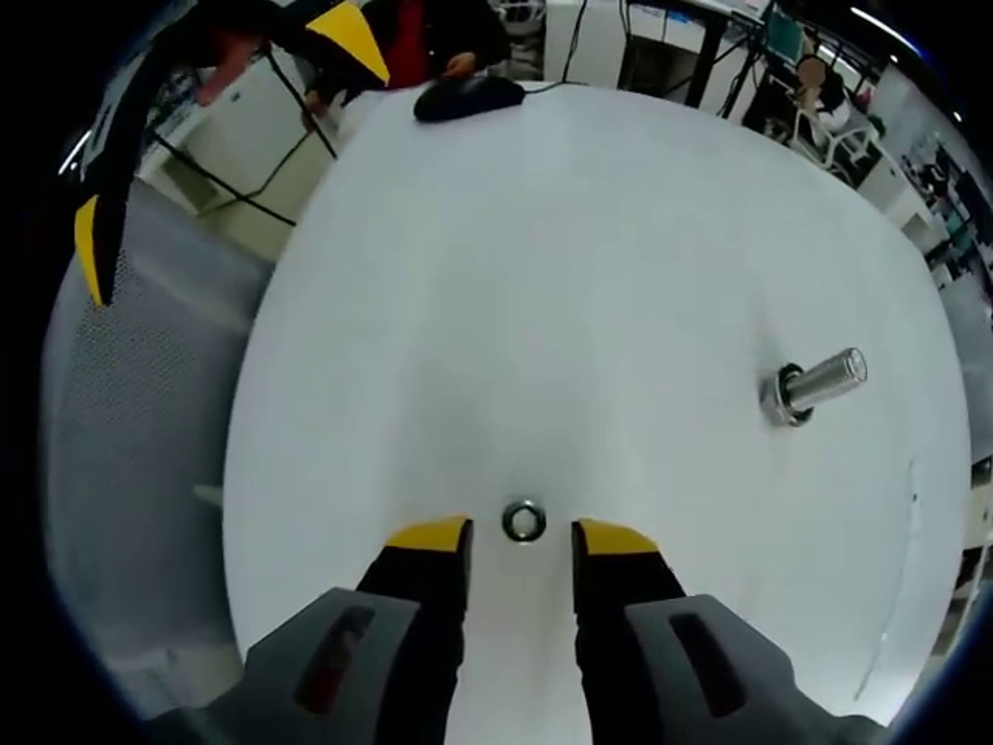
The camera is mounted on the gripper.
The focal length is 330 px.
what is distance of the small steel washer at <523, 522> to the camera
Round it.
Approximately 0.13 m

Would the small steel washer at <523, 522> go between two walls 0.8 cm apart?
No

